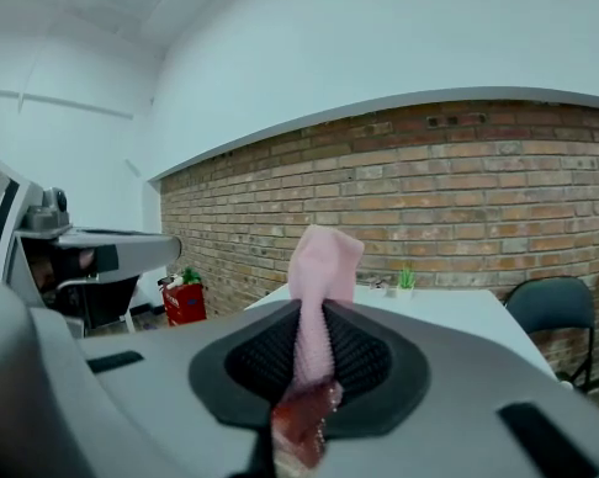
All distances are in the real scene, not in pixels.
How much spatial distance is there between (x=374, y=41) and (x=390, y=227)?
711 mm

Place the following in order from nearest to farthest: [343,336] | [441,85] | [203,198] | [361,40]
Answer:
1. [343,336]
2. [441,85]
3. [361,40]
4. [203,198]

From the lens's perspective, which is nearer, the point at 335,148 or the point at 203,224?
the point at 335,148

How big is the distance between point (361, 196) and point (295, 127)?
41.3 cm

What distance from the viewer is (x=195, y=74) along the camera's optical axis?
0.979 meters

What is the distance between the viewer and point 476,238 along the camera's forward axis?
0.492 metres

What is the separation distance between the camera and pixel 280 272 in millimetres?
955

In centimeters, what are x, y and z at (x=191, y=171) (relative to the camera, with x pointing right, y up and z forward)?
(-86.9, 50.6, 131.2)

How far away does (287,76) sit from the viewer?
1.996 feet

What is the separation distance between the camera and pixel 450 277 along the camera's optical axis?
0.558 m

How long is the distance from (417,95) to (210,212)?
1.309 m

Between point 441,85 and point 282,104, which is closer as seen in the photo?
point 441,85

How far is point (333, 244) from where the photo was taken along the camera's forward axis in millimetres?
129

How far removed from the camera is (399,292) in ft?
1.847

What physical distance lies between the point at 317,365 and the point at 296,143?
86.9 centimetres

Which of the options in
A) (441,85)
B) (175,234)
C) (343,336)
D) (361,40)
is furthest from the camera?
(175,234)

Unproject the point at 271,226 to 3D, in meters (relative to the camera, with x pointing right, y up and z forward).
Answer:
(-0.141, 0.064, 0.941)

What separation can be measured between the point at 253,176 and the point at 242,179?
0.091 metres

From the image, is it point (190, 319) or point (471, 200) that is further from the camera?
point (190, 319)

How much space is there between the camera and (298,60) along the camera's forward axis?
569 mm

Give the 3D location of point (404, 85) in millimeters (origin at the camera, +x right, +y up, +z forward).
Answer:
(331, 474, 408)

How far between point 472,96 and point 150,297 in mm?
2831

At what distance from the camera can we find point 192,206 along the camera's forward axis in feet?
4.412
